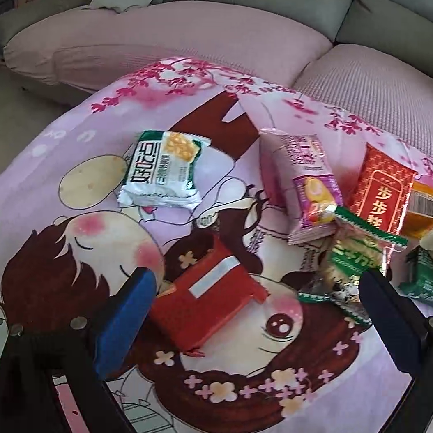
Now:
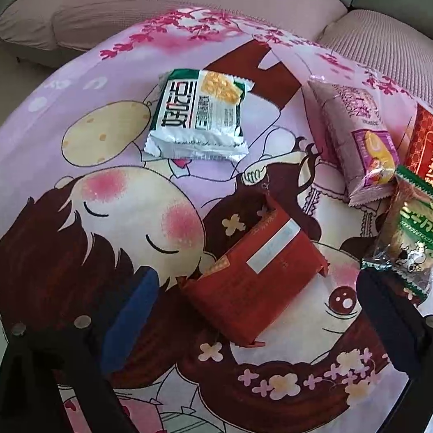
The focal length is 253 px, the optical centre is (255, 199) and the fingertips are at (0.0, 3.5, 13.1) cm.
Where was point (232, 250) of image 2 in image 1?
[179, 279]
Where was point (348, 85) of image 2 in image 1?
[301, 132]
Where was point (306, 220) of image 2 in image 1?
[249, 257]
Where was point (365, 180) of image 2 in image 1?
[303, 222]
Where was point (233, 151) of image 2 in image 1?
[186, 201]
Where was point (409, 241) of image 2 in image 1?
[342, 275]
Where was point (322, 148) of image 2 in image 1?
[271, 193]
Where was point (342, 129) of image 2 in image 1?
[286, 176]
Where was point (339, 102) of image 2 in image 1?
[284, 152]
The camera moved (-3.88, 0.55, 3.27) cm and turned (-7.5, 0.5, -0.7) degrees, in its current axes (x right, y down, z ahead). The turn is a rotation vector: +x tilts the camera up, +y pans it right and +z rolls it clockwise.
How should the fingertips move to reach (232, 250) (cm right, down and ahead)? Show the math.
Same point in image 1: (179, 279)
Lens distortion: too large to triangulate
Estimated depth ≈ 12.0 cm
Right of the camera = (x − centre x) × depth / focal length = (232 − 255) × 12.0 / 253 = -1.1 cm
Down from the camera = (y − centre y) × depth / focal length = (250 − 199) × 12.0 / 253 = 2.4 cm
From the fingertips = (right, down, depth) − fingertips = (-1.1, 2.4, 12.0) − (0.0, 3.5, 13.1) = (-1.1, -1.1, -1.1) cm
Between the fingers? maybe
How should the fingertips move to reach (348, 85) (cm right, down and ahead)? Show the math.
Same point in image 1: (301, 132)
Lens distortion: too large to triangulate
Estimated depth ≈ 24.1 cm
Right of the camera ≈ 10.1 cm
Down from the camera ≈ -12.4 cm
From the fingertips = (right, down, depth) − fingertips = (10.1, -12.4, 24.1) − (0.0, 3.5, 13.1) = (10.1, -15.9, 11.0) cm
Between the fingers? no
